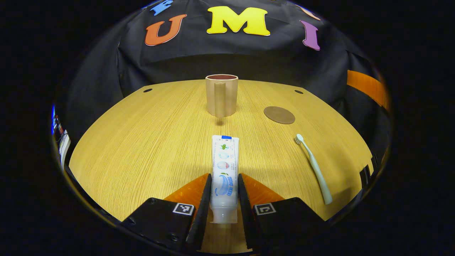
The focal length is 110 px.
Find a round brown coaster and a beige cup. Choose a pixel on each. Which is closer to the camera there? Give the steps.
Round brown coaster: pixel (278, 114), depth ≈ 28.3 cm
Beige cup: pixel (221, 84), depth ≈ 19.2 cm
Compare the depths: 19.2 < 28.3
Answer: beige cup
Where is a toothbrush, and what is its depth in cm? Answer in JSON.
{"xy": [299, 139], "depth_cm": 19.0}
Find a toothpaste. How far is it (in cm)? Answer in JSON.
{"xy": [225, 143], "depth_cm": 14.9}
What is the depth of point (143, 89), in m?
0.501
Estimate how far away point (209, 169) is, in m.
0.156
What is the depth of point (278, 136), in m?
0.216
